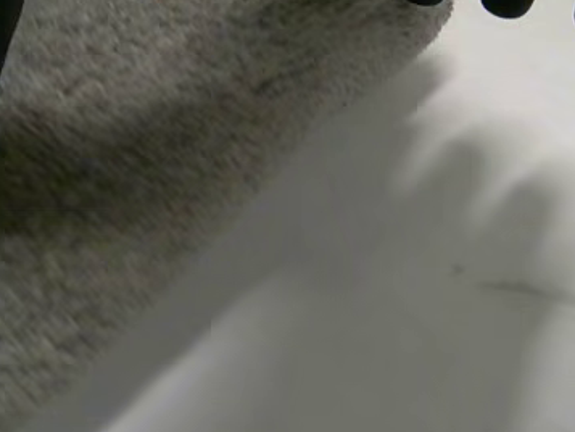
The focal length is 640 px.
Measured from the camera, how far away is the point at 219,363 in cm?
13.0

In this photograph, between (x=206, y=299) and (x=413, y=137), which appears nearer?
(x=206, y=299)

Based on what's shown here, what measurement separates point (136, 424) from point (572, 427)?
3.59 inches

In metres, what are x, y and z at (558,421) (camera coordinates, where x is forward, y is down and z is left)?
(0.134, 0.044, -0.059)

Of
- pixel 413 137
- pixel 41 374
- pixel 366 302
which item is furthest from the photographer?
pixel 413 137

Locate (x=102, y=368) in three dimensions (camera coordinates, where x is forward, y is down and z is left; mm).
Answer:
(124, 30, 36)

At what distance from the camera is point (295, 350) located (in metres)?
0.135

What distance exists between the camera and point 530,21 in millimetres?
320

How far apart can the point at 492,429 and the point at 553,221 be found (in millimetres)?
83

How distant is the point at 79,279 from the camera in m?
0.134

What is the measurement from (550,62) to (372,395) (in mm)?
212

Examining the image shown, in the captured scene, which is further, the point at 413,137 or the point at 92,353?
the point at 413,137

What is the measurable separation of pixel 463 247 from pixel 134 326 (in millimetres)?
90

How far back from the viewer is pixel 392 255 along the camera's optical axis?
16.4cm

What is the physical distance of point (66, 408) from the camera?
0.117m

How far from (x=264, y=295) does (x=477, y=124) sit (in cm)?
11.8

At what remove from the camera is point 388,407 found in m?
0.129

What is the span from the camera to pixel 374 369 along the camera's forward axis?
0.445 ft

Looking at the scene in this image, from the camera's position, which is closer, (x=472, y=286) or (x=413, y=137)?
(x=472, y=286)

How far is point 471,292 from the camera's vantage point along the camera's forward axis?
15.9 centimetres

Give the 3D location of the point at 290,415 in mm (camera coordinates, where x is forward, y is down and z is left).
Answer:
(124, 39, -1)

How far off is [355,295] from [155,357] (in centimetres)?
4.9

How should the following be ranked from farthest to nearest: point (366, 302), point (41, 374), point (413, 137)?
point (413, 137) > point (366, 302) > point (41, 374)
